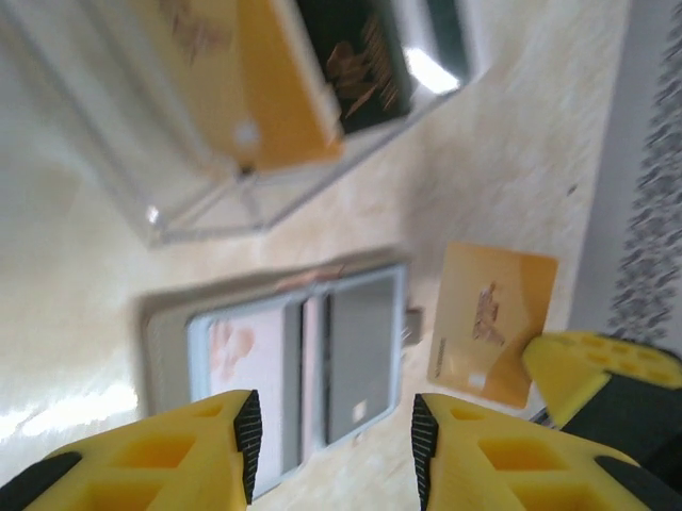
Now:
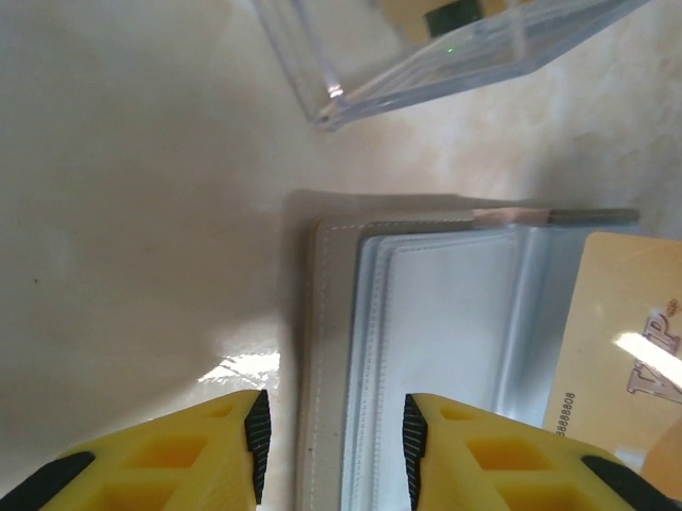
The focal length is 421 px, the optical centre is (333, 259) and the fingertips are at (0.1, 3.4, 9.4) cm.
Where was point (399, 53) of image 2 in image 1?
[205, 187]
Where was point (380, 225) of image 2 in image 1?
[201, 309]
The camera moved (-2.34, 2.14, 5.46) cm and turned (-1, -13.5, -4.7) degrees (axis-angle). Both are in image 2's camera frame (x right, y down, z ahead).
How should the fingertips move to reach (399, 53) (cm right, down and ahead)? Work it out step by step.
Same point in image 1: (205, 187)
Lens distortion: small
Corrected for the turn = (205, 187) rotated by (1, 13.5, 4.7) degrees = (314, 177)
Disparity in y = 177 − 53 = 124 px
Pixels from centre = 177 − 259 = -82 px
Depth = (focal length × move down − pixels from centre × move ahead) / disparity = (421 × 2.14 − (-82) × 5.46) / 124 = (900.94 − (-447.72)) / 124 = 1348.66 / 124 = 10.9 cm
Right of the camera = (x − centre x) × depth / focal length = (399 − 333) × 10.9 / 421 = 1.7 cm
Down from the camera = (y − centre y) × depth / focal length = (53 − 259) × 10.9 / 421 = -5.3 cm
Offset = (right, down, depth) − fingertips = (1.7, -5.3, 10.9) − (0.1, 3.4, 9.4) = (1.6, -8.7, 1.5) cm
Would closing now pinch that exact spot? no
